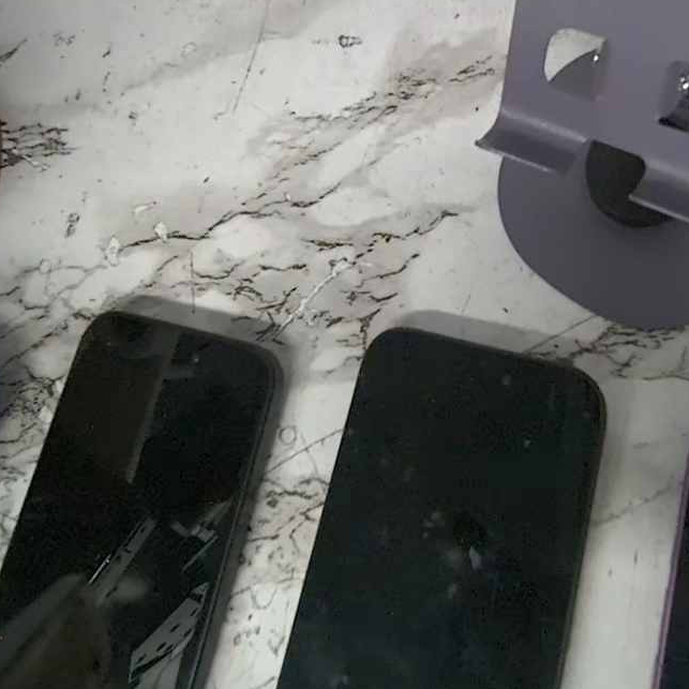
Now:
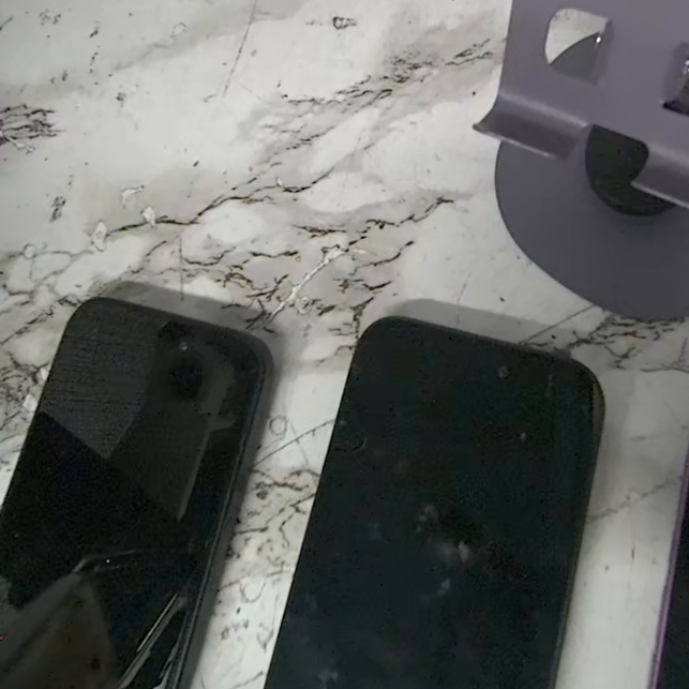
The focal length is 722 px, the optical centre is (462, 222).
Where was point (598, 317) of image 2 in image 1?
[600, 327]
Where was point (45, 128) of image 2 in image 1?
[59, 146]
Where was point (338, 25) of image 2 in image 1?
[343, 43]
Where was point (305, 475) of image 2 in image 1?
[315, 483]
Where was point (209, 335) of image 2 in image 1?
[219, 347]
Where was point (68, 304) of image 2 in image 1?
[82, 318]
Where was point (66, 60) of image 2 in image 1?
[80, 80]
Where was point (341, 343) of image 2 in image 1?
[349, 354]
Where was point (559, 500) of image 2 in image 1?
[563, 506]
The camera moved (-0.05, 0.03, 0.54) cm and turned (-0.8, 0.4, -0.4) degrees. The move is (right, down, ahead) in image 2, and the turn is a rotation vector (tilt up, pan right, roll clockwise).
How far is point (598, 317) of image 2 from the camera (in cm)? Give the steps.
In image 1: (600, 327)
Lens distortion: small, but non-square pixels can throw off triangulation
Depth ≈ 20.5 cm
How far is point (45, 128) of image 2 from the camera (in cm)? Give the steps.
In image 1: (59, 146)
Lens distortion: small
Corrected for the turn = (59, 146) rotated by (0.8, -0.4, 0.4) degrees = (52, 133)
Shift in x = 52 - 45 = 7 px, too small to triangulate
Depth ≈ 26.7 cm
